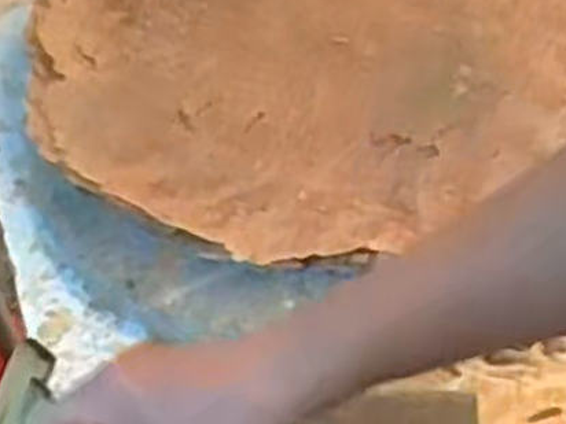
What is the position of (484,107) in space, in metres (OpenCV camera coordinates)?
(0.173, -0.090, 0.881)

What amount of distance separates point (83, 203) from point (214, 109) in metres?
0.148

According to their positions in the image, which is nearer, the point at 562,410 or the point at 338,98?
the point at 562,410

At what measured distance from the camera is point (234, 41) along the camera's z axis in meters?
1.000

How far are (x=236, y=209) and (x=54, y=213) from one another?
0.551 feet

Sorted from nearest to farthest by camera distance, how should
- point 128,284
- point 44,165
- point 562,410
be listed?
point 562,410
point 128,284
point 44,165

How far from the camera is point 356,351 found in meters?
0.431

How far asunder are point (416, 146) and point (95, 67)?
322 millimetres

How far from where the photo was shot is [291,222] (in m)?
0.827

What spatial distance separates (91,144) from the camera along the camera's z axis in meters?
0.914

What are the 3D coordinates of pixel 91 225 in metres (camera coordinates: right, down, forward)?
(-0.159, 0.011, 0.865)

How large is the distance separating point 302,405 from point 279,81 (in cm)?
56.1

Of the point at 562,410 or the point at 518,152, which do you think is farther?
the point at 518,152

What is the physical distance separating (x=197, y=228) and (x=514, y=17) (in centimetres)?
36.8

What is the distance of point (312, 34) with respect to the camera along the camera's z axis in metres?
0.996

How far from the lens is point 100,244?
0.851 meters

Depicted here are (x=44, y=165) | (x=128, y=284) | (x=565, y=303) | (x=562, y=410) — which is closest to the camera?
(x=565, y=303)

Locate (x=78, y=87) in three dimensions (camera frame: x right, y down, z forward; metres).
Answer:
(-0.188, -0.116, 0.960)

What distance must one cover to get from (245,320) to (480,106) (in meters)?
0.284

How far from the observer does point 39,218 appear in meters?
0.900

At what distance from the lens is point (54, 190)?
0.899 metres

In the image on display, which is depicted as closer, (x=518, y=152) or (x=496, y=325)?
(x=496, y=325)

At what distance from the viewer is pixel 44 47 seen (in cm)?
97.0
